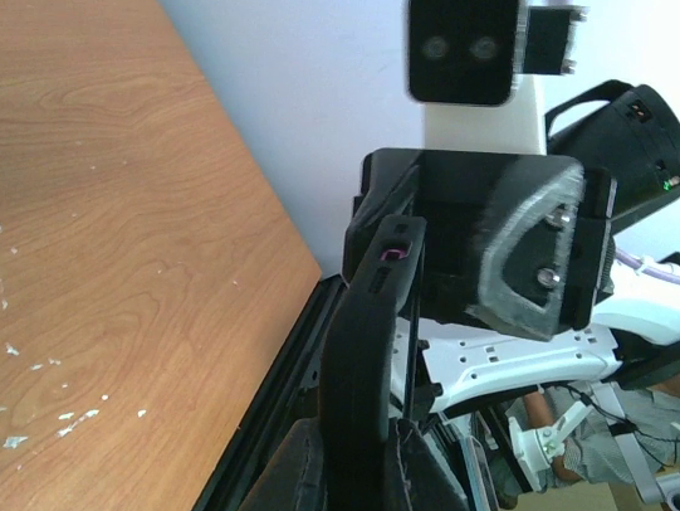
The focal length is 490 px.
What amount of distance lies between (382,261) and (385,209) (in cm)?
5.1

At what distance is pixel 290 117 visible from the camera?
2.393 feet

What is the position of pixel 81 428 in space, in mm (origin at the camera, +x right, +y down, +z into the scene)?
(-166, 111, 312)

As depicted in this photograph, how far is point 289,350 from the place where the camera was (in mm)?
583

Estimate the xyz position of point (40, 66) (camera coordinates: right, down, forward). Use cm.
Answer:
(-25.4, -16.0, 42.0)

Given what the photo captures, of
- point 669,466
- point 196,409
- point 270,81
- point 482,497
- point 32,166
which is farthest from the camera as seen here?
point 482,497

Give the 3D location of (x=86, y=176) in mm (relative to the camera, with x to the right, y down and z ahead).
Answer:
(-211, -65, 411)

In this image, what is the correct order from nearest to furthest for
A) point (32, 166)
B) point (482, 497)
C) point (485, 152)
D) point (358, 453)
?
point (358, 453)
point (485, 152)
point (32, 166)
point (482, 497)

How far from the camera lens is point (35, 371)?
0.30m

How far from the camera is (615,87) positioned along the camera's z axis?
27.3 cm

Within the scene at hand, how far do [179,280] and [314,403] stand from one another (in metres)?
0.19

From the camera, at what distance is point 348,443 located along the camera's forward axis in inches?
3.17

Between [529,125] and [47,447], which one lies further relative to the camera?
[47,447]

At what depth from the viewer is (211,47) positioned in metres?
0.71

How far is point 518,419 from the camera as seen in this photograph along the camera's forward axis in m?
1.47

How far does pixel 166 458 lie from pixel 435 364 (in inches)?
9.78

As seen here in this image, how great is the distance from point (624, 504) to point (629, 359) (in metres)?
3.77

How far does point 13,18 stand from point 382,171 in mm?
413

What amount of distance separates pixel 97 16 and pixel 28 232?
0.994 feet

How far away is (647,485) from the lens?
2.421 ft

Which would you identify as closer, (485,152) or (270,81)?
(485,152)

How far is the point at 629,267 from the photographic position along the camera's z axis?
0.37 metres

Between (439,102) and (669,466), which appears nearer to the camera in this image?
(439,102)
